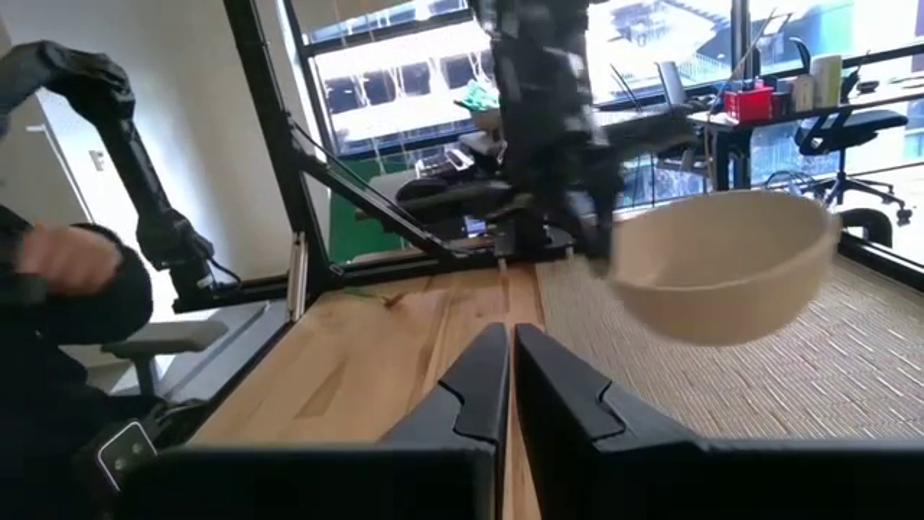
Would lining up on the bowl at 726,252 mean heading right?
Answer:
Yes.
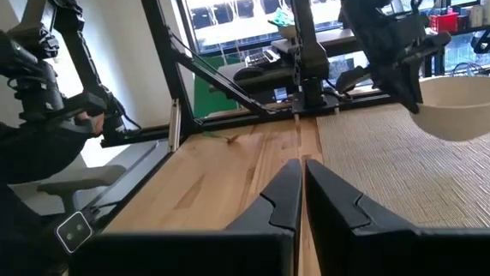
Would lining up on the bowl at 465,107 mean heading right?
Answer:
Yes.
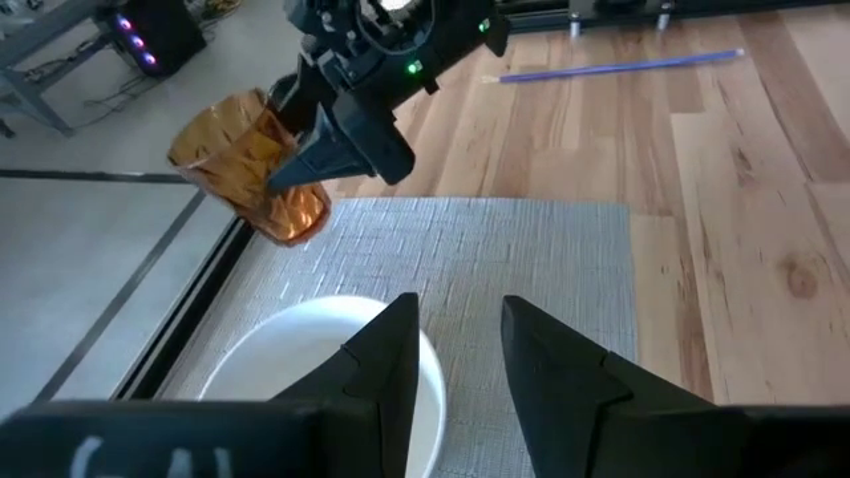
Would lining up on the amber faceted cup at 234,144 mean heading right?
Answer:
No.
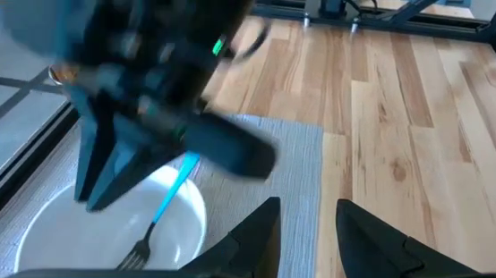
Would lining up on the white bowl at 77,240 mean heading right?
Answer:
No.
